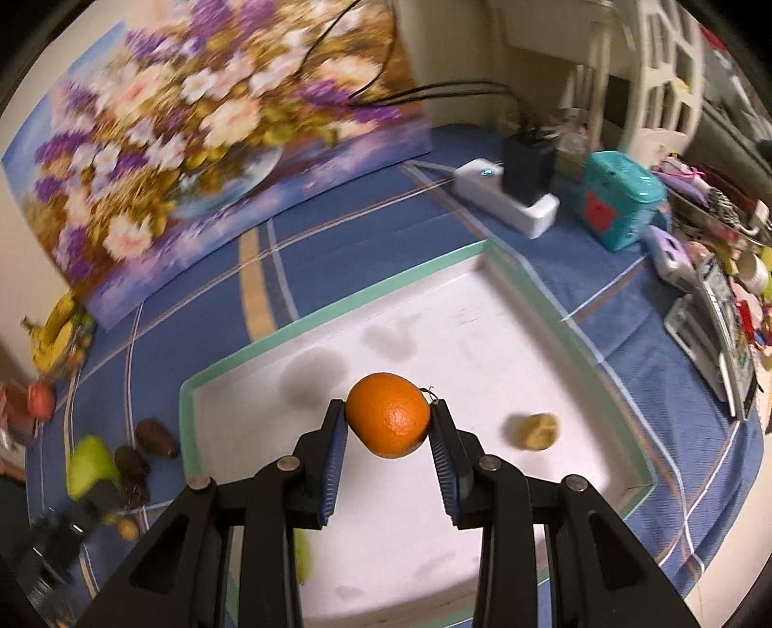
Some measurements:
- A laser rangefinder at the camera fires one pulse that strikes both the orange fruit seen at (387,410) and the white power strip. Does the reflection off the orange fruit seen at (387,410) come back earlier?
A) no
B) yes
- B) yes
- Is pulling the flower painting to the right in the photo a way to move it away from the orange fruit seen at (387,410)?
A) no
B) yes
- A) no
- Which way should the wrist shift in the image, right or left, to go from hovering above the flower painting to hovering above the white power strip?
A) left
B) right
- B) right
